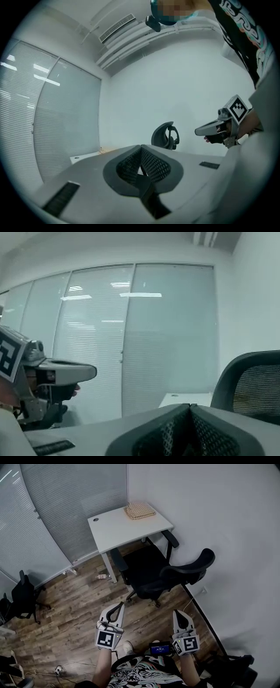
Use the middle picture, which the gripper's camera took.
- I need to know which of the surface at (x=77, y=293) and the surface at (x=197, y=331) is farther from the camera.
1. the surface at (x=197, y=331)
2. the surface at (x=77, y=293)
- 2.
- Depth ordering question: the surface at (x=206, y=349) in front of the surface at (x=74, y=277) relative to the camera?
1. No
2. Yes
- 2.
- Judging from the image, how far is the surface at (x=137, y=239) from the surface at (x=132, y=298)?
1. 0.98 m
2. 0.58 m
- 1.
